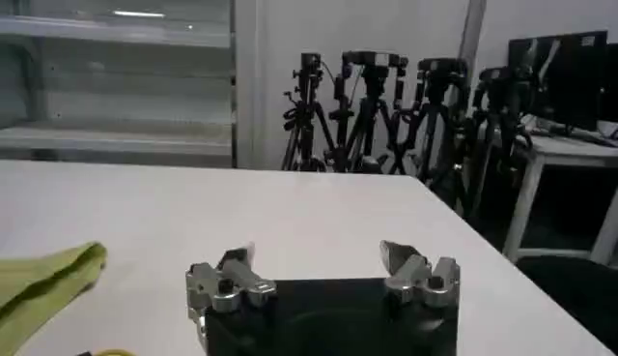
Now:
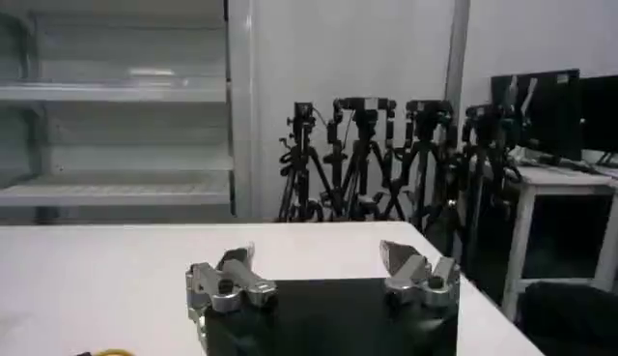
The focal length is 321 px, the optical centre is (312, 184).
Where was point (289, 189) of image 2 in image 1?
[292, 145]
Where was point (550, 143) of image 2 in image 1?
[565, 112]
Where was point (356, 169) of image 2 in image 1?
[362, 128]
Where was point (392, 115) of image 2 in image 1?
[403, 74]
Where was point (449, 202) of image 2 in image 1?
[455, 166]
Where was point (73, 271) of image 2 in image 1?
[70, 203]
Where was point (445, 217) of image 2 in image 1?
[449, 182]
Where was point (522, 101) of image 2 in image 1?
[541, 65]
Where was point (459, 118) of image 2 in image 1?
[471, 82]
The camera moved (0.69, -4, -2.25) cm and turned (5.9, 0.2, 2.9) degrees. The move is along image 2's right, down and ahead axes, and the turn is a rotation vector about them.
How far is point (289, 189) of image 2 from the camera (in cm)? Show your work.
Same point in image 1: (292, 145)
Lens distortion: small
With the camera's turn undone = (292, 145) rotated by (-5.9, -0.2, -2.9) degrees = (290, 179)
Parallax in y = 179 - 189 = -10 px
Pixels from centre = 179 - 184 = -5 px
Depth = (focal length * move down - pixels from centre * move ahead) / parallax = (321 * (-4) - (-5) * (-2.25)) / (-10) = (-1284 - 11.25) / (-10) = -1295.25 / (-10) = 129.5 cm
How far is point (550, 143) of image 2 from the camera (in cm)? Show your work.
Same point in image 1: (565, 112)
Lens distortion: small
With the camera's turn undone = (565, 112) rotated by (-5.9, -0.2, -2.9) degrees = (555, 134)
Parallax in y = 134 - 143 = -9 px, too small to triangulate
Depth by eye: about 139.3 cm
